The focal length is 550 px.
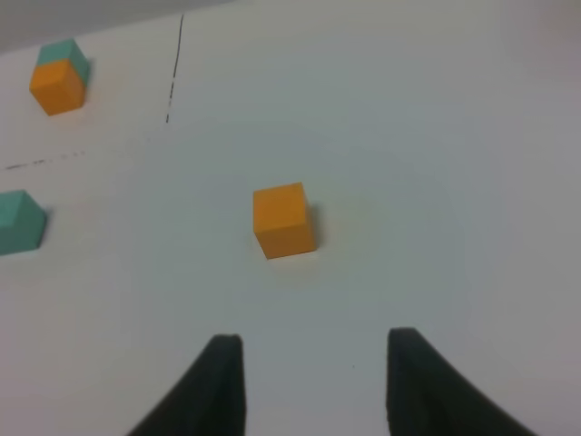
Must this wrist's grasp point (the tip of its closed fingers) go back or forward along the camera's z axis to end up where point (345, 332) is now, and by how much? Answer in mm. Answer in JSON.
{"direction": "forward", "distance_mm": 267}

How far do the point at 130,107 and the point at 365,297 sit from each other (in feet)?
1.16

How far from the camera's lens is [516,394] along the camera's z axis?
0.34 meters

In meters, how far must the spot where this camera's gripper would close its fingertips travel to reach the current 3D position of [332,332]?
0.28

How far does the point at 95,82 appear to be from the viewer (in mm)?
644

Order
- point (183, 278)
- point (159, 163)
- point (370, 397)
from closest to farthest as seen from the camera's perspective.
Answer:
point (370, 397), point (183, 278), point (159, 163)

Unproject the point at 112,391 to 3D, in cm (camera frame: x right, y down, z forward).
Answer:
(-12.8, 12.3, 40.0)

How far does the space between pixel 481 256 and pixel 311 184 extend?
0.504 feet

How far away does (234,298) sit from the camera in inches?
16.71

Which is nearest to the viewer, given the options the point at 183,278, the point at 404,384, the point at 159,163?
the point at 404,384

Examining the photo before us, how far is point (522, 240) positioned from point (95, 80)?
1.640 feet

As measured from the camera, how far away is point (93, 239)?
0.49 m

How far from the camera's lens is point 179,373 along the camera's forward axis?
39.7 cm

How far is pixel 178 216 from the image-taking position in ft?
1.60

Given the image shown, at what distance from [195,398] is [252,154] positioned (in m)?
0.43

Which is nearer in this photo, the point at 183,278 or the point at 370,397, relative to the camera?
the point at 370,397

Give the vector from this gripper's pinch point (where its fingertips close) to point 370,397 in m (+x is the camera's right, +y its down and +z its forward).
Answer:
(0.049, 0.083, 0.236)

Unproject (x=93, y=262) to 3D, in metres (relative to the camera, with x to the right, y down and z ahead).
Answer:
(-0.170, 0.036, 0.478)

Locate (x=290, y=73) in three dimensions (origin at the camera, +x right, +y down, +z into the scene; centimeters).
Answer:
(0.2, -15.5, 57.4)

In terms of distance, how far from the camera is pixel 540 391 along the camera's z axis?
335mm

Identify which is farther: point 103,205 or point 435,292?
point 103,205

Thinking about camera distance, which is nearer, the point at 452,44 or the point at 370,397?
the point at 370,397

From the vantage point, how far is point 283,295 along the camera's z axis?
416 millimetres

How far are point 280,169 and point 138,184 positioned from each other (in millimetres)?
140

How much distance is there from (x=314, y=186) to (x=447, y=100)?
14.7cm

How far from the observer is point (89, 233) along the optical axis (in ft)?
1.64

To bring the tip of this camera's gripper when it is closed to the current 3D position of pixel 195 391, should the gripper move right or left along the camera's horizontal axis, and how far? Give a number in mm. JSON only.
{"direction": "left", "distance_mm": 20}
